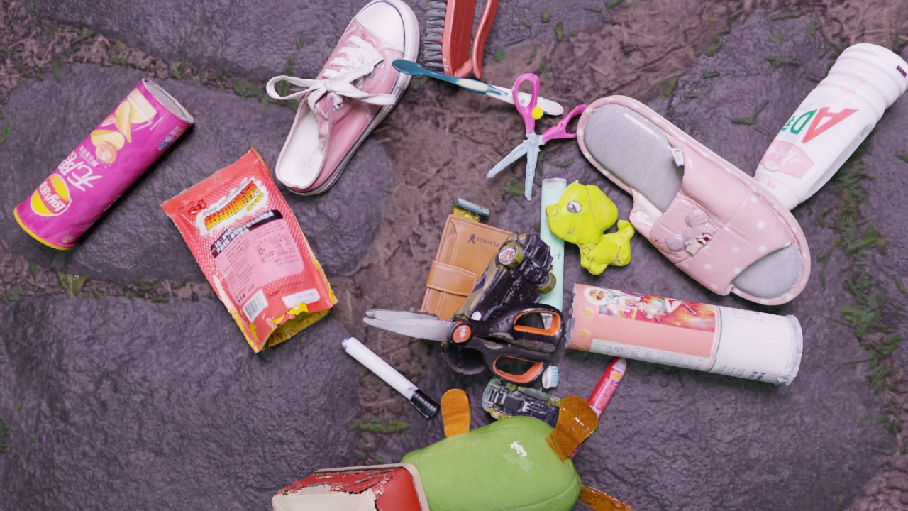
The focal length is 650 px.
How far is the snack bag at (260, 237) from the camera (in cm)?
72.1
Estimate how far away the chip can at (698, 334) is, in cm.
65.2
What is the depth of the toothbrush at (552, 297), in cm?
69.2
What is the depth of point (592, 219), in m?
0.661
